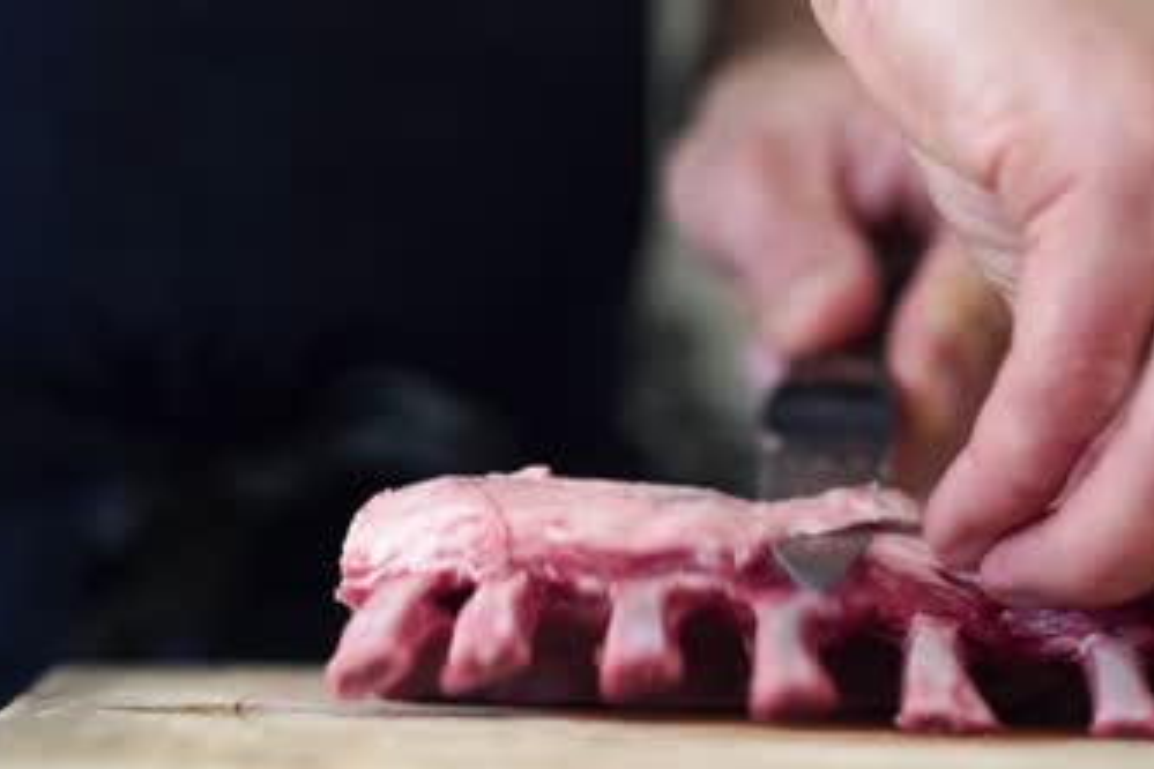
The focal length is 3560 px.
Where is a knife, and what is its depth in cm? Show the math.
Position in the image: (833, 431)
Endpoints: (791, 576), (892, 233)
Span in the image = √((892 - 791)² + (576 - 233)²) = 358 px
Physical span ≈ 7.0 cm
Depth = focal length · physical span / span in the image = 3560 · 7.0 / 358 = 69.6 cm
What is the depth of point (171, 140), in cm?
79.9
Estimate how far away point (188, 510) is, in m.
0.812
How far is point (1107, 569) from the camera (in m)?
0.575
